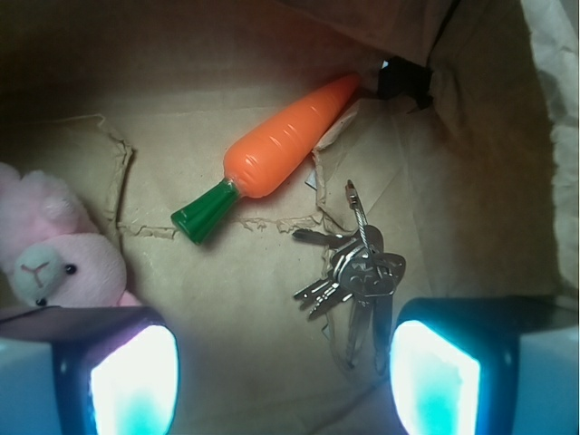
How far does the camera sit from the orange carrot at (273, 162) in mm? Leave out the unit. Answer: 133
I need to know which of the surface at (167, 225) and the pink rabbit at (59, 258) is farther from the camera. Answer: surface at (167, 225)
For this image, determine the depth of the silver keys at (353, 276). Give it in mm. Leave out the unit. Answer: 149
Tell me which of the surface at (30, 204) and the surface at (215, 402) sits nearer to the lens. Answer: surface at (30, 204)
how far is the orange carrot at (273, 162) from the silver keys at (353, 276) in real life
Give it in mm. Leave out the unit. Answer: 69
